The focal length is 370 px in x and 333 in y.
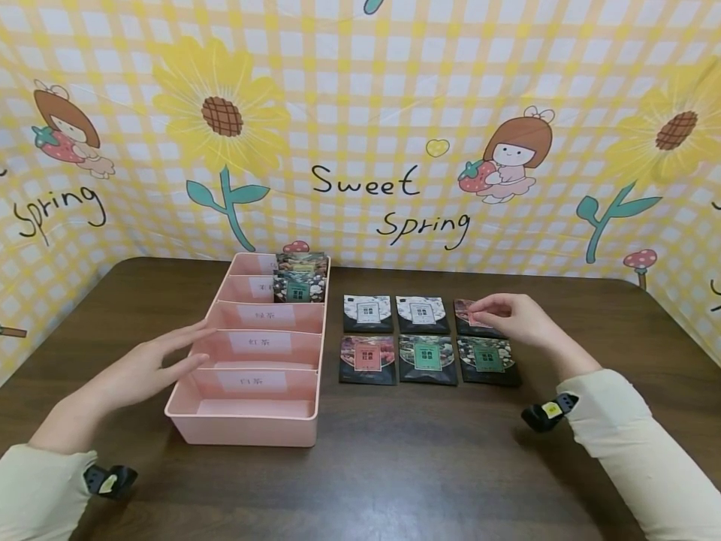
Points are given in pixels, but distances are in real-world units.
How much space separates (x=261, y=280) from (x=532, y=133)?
1.489 ft

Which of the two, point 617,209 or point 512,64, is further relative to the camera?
point 617,209

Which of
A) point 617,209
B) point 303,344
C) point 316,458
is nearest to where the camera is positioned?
point 316,458

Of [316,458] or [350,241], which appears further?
[350,241]

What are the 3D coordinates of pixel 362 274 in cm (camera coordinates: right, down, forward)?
(0.4, 0.9, 71.4)

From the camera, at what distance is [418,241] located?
2.109 ft

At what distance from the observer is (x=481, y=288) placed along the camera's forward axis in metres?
0.70

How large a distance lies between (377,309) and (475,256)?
22.1cm

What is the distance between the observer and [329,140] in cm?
48.9

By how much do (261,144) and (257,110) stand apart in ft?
0.17

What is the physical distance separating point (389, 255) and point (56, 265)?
0.55 metres

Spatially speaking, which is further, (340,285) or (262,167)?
(340,285)

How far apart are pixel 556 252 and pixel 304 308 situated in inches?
18.58

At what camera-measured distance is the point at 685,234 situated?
0.62 m

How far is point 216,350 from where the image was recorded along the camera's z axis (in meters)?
0.49

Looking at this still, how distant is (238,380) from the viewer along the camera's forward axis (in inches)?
16.99

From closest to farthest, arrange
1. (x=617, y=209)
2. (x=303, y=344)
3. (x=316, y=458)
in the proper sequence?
(x=316, y=458), (x=303, y=344), (x=617, y=209)

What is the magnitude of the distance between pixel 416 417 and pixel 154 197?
52.8 cm

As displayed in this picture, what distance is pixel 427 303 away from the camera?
2.070 feet

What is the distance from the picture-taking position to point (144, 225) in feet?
2.09

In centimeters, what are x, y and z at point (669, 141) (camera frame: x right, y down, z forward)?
(43.9, -20.3, 53.7)

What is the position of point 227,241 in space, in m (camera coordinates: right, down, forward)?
(-0.240, -0.058, 0.650)

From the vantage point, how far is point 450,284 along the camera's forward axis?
27.54 inches
